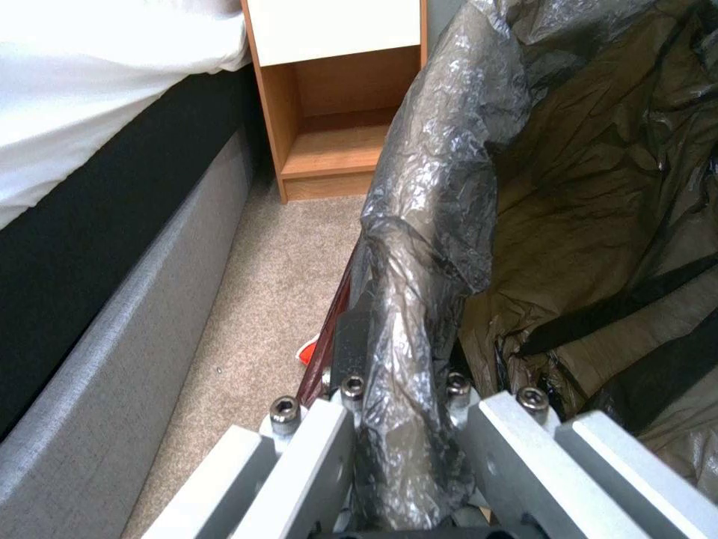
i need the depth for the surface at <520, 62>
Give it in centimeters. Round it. Maybe 15 cm.
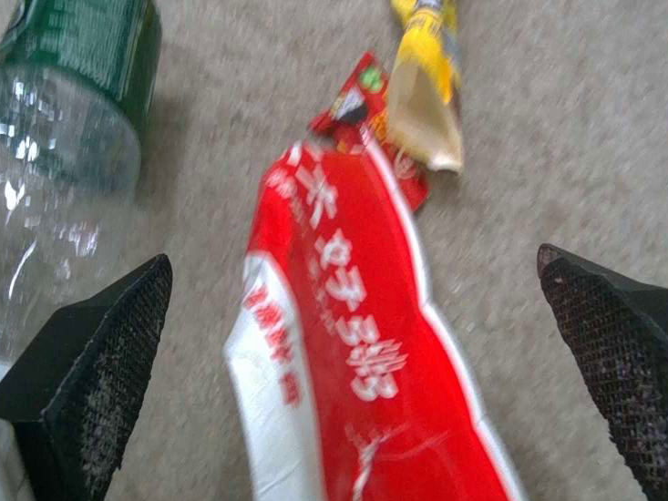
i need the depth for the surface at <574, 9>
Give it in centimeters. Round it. Maybe 30 cm.
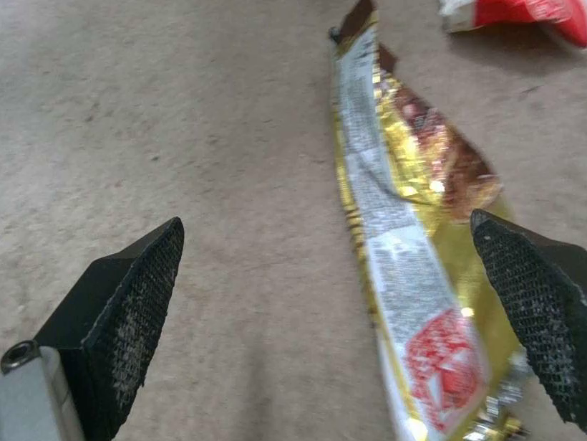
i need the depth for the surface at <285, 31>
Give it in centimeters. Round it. Maybe 28 cm.
